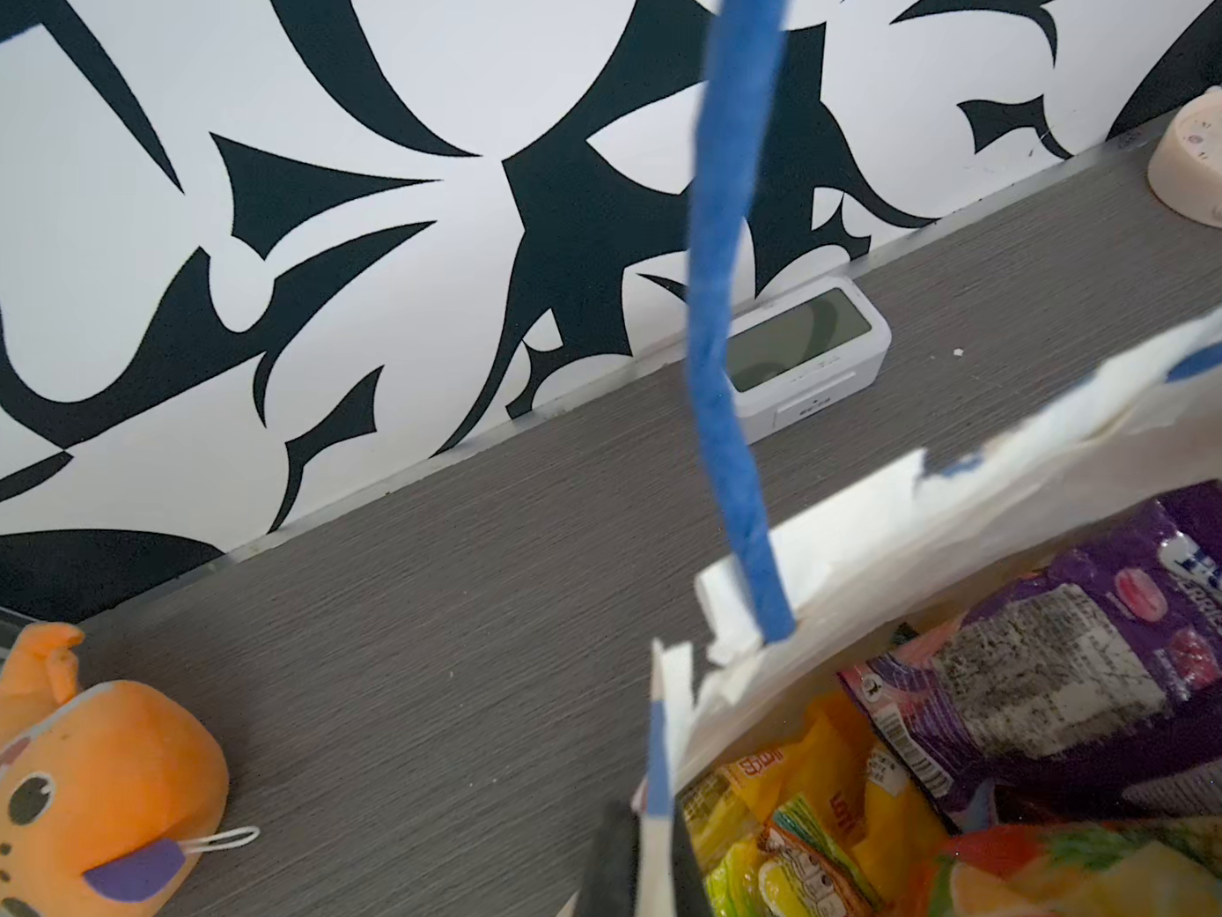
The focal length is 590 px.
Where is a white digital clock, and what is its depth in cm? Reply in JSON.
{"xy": [805, 350], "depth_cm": 42.7}
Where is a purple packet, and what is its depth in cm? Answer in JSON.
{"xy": [1152, 636], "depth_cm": 18.6}
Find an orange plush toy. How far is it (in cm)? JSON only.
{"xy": [100, 768], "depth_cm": 30.6}
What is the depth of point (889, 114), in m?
0.467
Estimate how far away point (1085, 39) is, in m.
0.492
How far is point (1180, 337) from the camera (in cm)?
8.4
